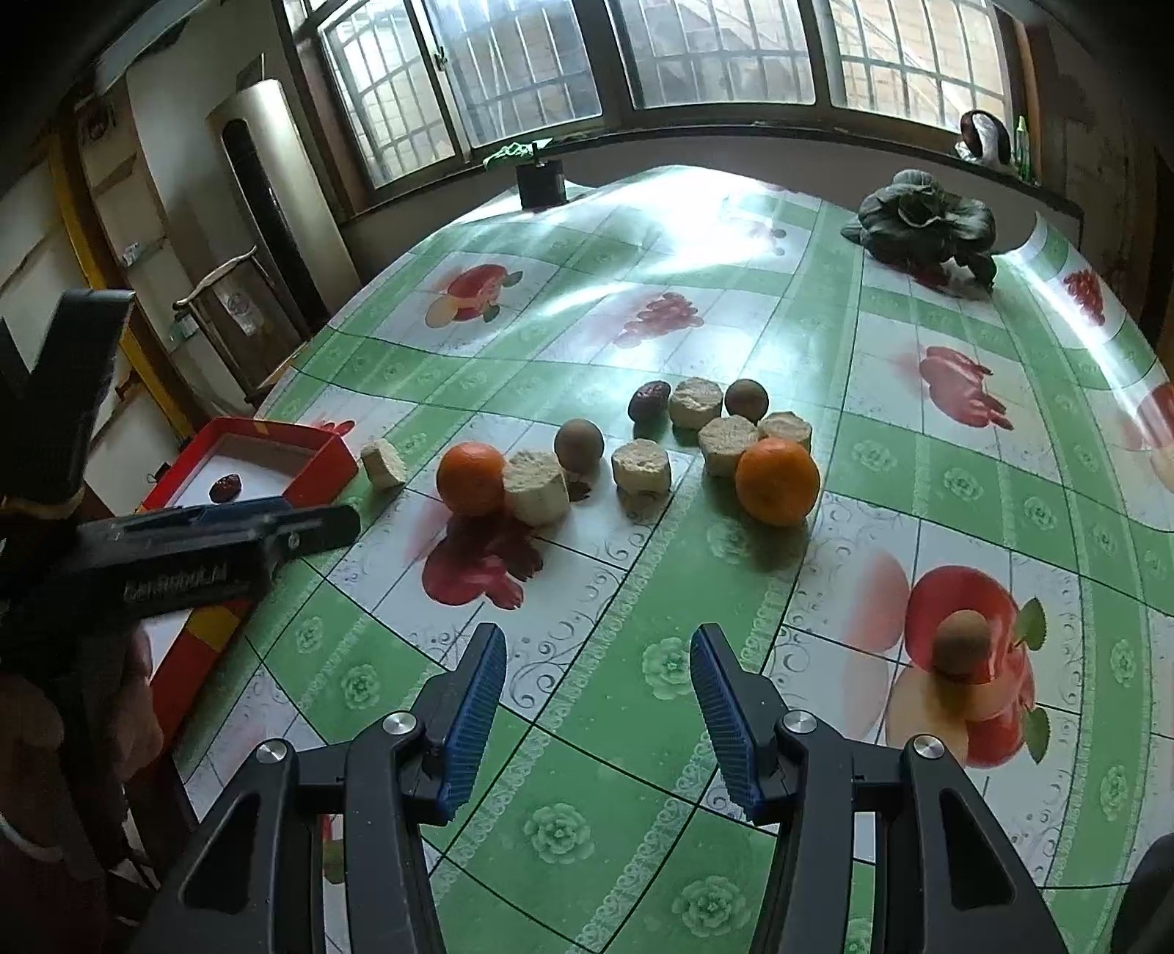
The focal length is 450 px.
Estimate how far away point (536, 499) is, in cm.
18.4
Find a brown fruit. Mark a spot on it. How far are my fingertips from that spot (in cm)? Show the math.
Where the fingertips would meet: at (594, 646), depth: about 12.9 cm
Brown fruit: at (577, 442), depth: about 20.6 cm
Forward = object depth - fingertip depth = 20.6 - 12.9 = 7.7 cm
Right of the fingertips: about -0.7 cm
Down from the fingertips: about -7.3 cm
Straight-line distance = sqrt(forward^2 + right^2 + down^2) = sqrt(7.7^2 + (-0.7)^2 + (-7.3)^2) = 10.6 cm
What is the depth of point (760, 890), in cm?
9.2
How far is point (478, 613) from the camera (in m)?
0.177
